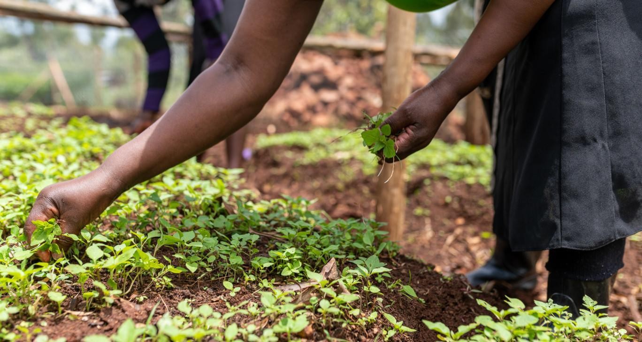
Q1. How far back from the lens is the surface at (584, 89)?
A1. 149.5 centimeters.

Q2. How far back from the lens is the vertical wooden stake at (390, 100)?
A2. 233.5 centimeters.

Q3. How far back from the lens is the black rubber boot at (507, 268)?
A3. 207.9 centimeters.

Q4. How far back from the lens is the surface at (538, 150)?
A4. 155.2 centimeters.

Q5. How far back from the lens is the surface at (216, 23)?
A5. 250.1 centimeters.

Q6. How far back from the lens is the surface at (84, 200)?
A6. 146.6 centimeters.

